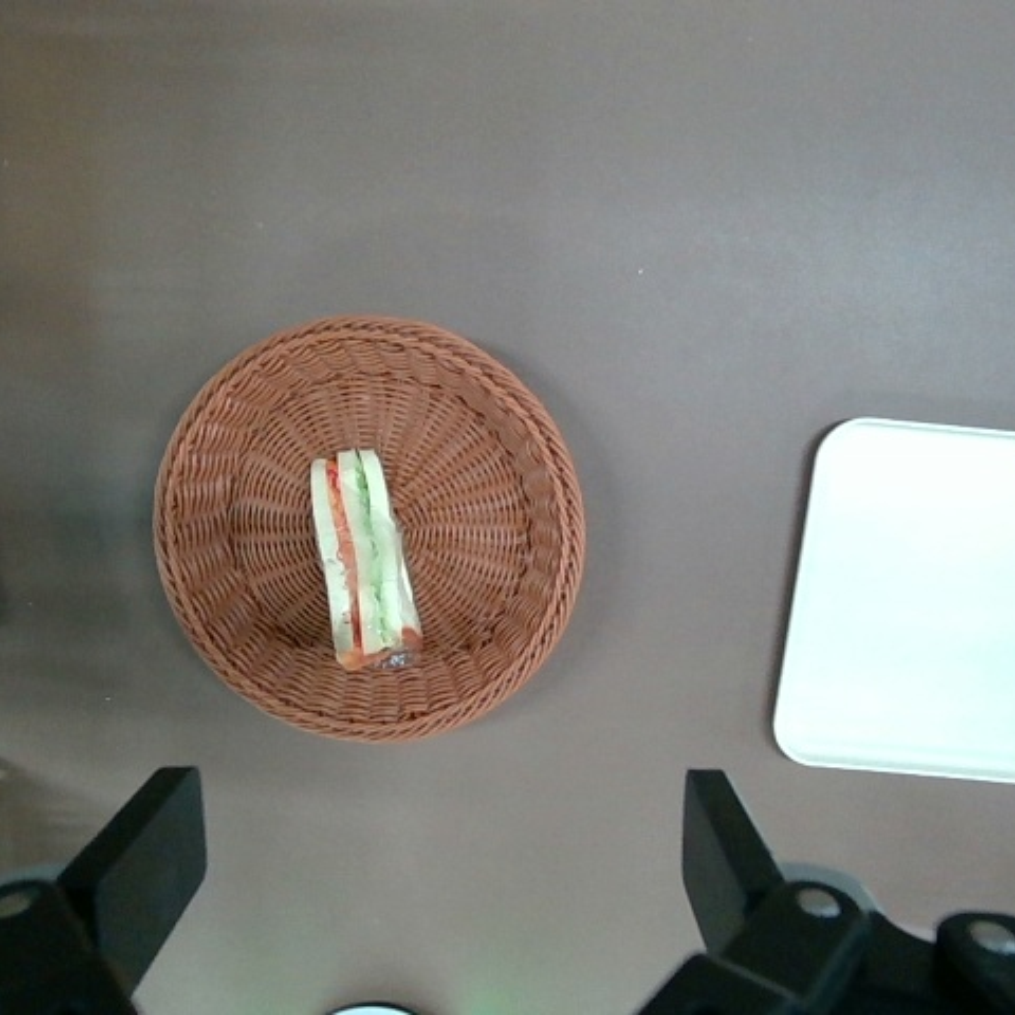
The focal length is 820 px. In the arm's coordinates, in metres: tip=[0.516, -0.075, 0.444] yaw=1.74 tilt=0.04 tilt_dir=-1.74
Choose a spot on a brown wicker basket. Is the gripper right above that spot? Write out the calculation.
Brown wicker basket: pixel (485, 487)
Spot straight below the gripper: (512, 499)
Gap right in the image ~ -0.019 m
Gap up in the image ~ 0.008 m
Image right, in the arm's axes = (cos(yaw), sin(yaw)) = (cos(1.74), sin(1.74)) = (-0.168, 0.986)
Image up, in the arm's axes = (-sin(yaw), cos(yaw)) = (-0.986, -0.168)
Move = gap right * image right + gap up * image up = -0.019 * (-0.168, 0.986) + 0.008 * (-0.986, -0.168) = (-0.005, -0.020) m
Goal = tip + move = (0.516, -0.075) + (-0.005, -0.020) = (0.511, -0.095) m
Length of the move = sqrt((-0.005)**2 + (-0.020)**2) = 0.021 m
Lined up (within 0.02 m)? 0.021 >= 0.02, so no
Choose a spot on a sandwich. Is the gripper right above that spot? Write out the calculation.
Sandwich: pixel (375, 624)
Spot straight below the gripper: (512, 499)
Gap right in the image ~ -0.085 m
Gap up in the image ~ -0.068 m
Image right, in the arm's axes = (cos(yaw), sin(yaw)) = (cos(1.74), sin(1.74)) = (-0.168, 0.986)
Image up, in the arm's axes = (-sin(yaw), cos(yaw)) = (-0.986, -0.168)
Move = gap right * image right + gap up * image up = -0.085 * (-0.168, 0.986) + (-0.068) * (-0.986, -0.168) = (0.081, -0.072) m
Goal = tip + move = (0.516, -0.075) + (0.081, -0.072) = (0.597, -0.147) m
Length of the move = sqrt(0.081**2 + (-0.072)**2) = 0.108 m
Lined up (within 0.02 m)? 0.108 >= 0.02, so no
